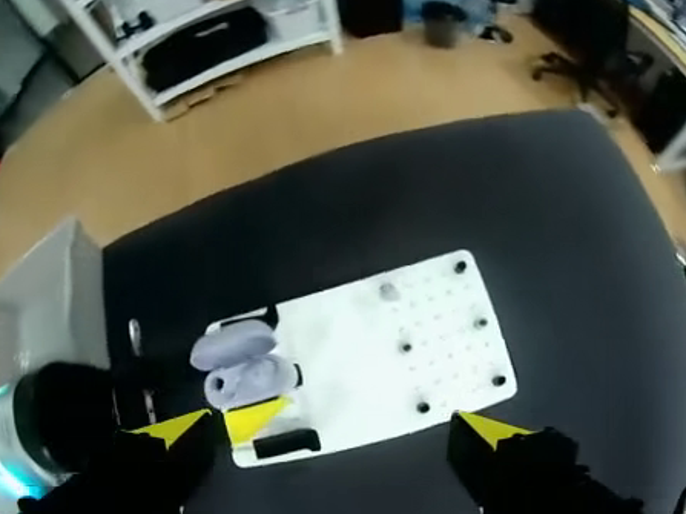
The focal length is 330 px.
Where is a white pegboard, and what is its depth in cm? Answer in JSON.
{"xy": [399, 341], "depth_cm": 31.2}
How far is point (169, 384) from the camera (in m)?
0.335
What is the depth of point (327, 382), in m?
0.310
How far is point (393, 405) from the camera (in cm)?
29.8
